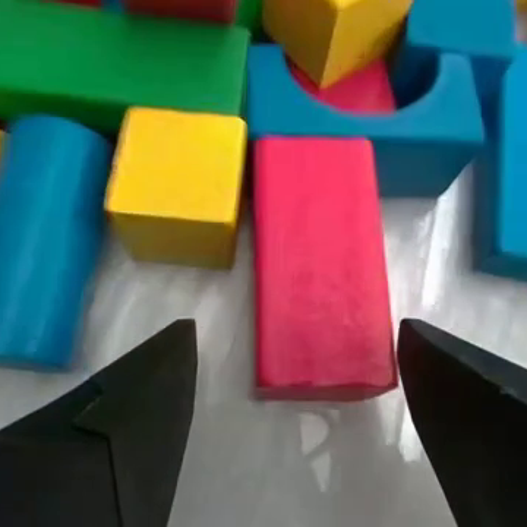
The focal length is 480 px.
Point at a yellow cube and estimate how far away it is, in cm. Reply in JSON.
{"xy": [177, 185], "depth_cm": 11.1}
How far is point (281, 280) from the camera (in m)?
0.104
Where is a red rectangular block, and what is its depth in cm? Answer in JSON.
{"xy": [321, 264], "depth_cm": 10.6}
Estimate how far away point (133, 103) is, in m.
0.116
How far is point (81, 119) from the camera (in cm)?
12.2
